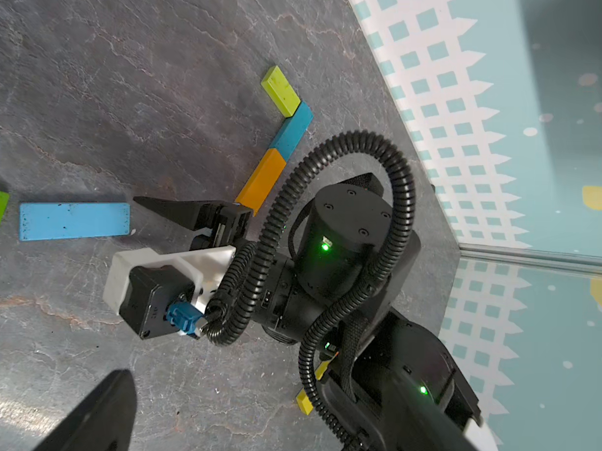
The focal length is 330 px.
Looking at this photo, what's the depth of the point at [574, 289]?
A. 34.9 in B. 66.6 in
A
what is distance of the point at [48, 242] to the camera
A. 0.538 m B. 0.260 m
B
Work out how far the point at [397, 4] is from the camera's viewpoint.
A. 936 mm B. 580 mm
B
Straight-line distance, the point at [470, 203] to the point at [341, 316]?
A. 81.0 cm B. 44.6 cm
A
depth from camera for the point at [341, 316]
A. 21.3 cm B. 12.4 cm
A
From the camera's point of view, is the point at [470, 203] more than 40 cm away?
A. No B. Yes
B
